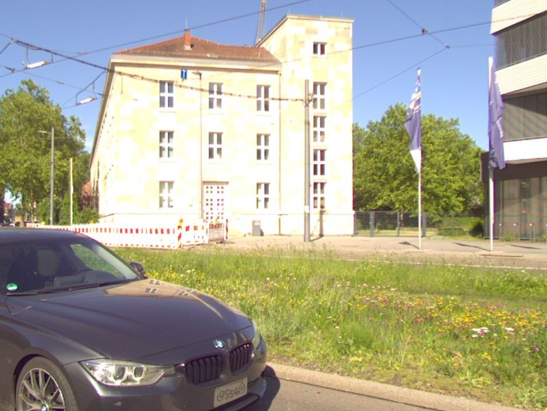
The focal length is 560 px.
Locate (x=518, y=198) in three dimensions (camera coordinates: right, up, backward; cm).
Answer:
(1472, 44, -3765)

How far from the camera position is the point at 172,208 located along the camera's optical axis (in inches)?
1546

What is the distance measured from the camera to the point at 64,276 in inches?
208

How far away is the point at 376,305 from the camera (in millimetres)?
7713

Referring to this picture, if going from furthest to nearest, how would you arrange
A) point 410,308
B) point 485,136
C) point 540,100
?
point 540,100 → point 485,136 → point 410,308

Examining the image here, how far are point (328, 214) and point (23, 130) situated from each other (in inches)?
1461

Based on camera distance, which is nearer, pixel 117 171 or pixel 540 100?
pixel 540 100

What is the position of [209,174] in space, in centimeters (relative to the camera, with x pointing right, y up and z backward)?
(-466, 219, -4003)

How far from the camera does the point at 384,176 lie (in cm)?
6700

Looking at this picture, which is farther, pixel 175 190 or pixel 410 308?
pixel 175 190

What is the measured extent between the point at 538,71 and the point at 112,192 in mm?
27891

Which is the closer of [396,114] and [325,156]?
[325,156]

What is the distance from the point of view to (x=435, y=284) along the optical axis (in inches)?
434

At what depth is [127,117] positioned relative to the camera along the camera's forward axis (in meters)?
38.1

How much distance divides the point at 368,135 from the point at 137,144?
121 feet

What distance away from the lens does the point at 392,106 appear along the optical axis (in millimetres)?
70658

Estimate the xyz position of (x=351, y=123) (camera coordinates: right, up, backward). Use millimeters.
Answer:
(5480, 5832, -42321)

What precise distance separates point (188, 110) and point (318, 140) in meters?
9.66

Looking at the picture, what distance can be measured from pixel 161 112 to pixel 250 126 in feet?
21.9

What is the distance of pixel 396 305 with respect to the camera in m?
7.36

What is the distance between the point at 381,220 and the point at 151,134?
4058 centimetres

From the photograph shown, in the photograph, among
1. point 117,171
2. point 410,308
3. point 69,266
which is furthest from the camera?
point 117,171

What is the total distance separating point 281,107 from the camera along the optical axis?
41.6 metres
